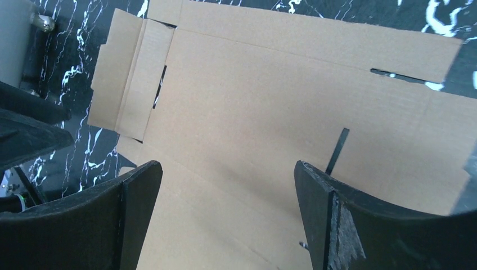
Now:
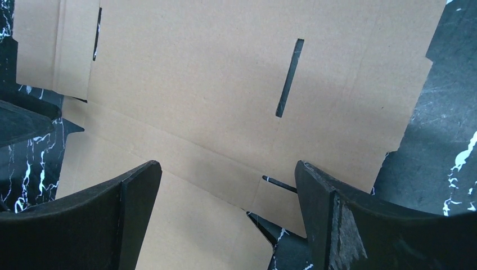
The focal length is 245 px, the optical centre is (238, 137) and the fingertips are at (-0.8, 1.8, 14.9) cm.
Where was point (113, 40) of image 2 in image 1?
[173, 95]
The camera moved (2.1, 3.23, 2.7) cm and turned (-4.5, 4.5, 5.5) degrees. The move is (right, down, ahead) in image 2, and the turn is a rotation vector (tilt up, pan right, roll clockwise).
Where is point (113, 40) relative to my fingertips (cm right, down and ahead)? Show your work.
Same point in image 1: (173, 95)
Lens distortion: small
Without the rotation = (173, 95) rotated by (4.5, -4.5, -5.5) degrees = (146, 81)
Disparity in y = 81 - 40 = 41 px
Pixels from centre = 81 - 137 = -56 px
Depth = (focal length * move down - pixels from centre * move ahead) / disparity = (245 * 3.23 - (-56) * 2.7) / 41 = (791.35 - (-151.2)) / 41 = 942.55 / 41 = 23.0 cm
Right of the camera ~ -12.0 cm
Down from the camera ~ -9.2 cm
Offset = (right, down, depth) - fingertips = (-12.0, -9.2, 23.0) - (-0.8, 1.8, 14.9) = (-11.2, -11.0, 8.1) cm
Between the fingers? no
